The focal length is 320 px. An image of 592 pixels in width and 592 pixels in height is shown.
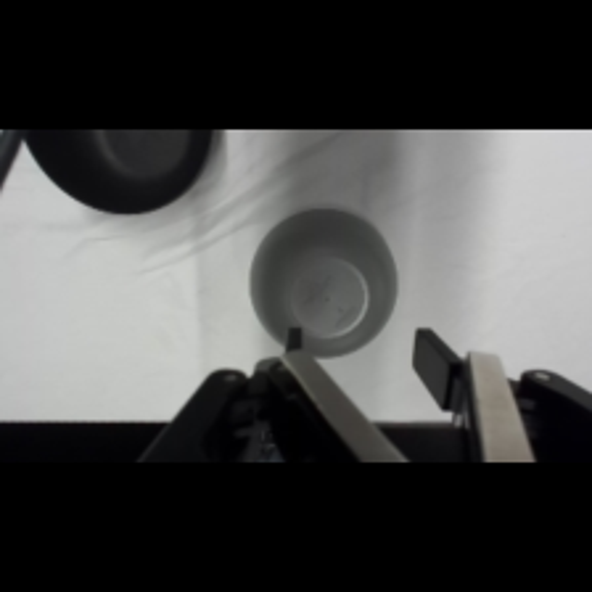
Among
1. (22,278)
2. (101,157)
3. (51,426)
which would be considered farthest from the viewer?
(51,426)

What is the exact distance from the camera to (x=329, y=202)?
0.361m

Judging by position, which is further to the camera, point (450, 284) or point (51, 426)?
point (51, 426)

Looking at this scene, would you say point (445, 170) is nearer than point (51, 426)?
Yes

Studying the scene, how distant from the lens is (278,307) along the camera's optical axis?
1.145ft

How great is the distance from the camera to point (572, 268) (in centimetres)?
38.2

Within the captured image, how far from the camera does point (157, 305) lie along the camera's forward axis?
15.28 inches

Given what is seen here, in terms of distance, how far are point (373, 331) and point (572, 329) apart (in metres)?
0.265

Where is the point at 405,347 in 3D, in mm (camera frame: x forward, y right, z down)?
(404, 137, 60)

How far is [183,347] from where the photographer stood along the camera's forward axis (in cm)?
40.2

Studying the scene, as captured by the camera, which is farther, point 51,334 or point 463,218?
point 51,334

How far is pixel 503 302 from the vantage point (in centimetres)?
39.1

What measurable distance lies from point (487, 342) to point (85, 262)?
0.499 meters

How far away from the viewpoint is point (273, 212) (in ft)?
1.191

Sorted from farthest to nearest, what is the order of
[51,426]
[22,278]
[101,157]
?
[51,426] > [22,278] > [101,157]

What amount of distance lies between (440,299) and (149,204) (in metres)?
0.341

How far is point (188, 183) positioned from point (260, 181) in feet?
0.269

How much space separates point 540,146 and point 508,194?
0.185 ft

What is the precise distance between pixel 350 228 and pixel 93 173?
278 millimetres

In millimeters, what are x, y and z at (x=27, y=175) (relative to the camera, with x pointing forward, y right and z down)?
(351, -296, -137)

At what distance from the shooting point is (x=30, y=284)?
15.00 inches

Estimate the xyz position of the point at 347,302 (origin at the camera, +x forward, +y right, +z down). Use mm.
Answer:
(335, 53, 3)

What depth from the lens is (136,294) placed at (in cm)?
38.5
